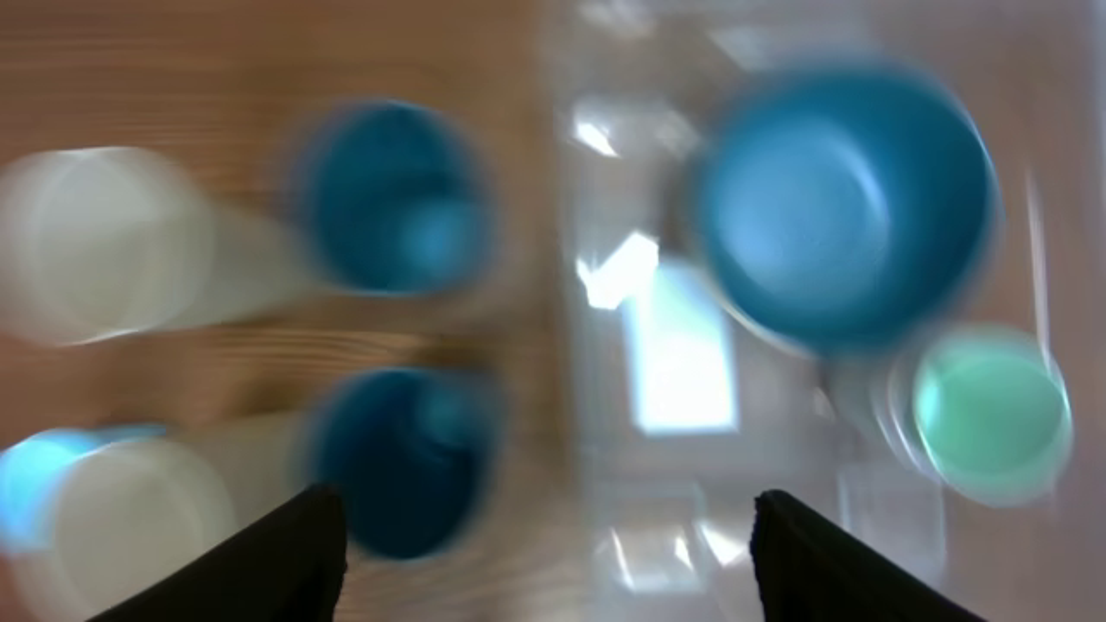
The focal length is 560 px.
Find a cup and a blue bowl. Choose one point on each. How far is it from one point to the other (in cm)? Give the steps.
Cup: at (82, 261), depth ~ 30.6 cm
Blue bowl: at (847, 201), depth ~ 35.6 cm
Difference in the image plane ~ 44.9 cm
Depth difference = 35.6 - 30.6 = 5.0 cm
Total distance = sqrt(difference in the image plane**2 + depth difference**2) = sqrt(44.9**2 + 5.0**2) = 45.2 cm
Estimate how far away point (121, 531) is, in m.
0.310
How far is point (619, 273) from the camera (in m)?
0.395
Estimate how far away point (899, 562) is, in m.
0.397
